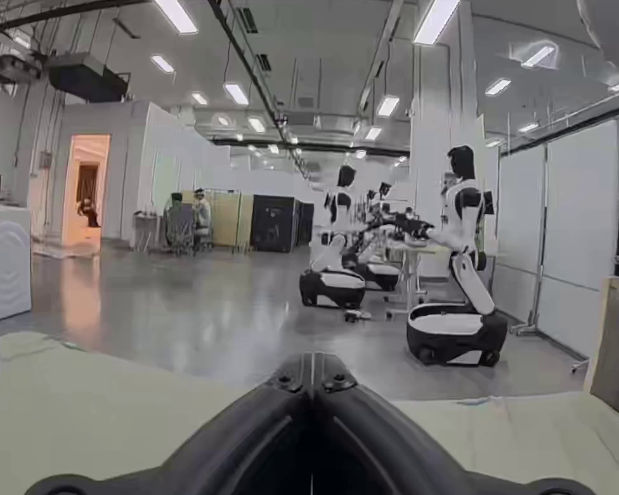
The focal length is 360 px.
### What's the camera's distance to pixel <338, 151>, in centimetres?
Looks like 841.0 cm.

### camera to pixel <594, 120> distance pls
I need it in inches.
About 257.3 in.

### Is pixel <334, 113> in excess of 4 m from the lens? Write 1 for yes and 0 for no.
1

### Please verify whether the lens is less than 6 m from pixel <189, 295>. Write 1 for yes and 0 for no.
1

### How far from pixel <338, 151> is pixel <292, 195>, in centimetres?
Straight line: 155.2 cm.

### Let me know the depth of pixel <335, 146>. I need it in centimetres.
841.9 cm or so.

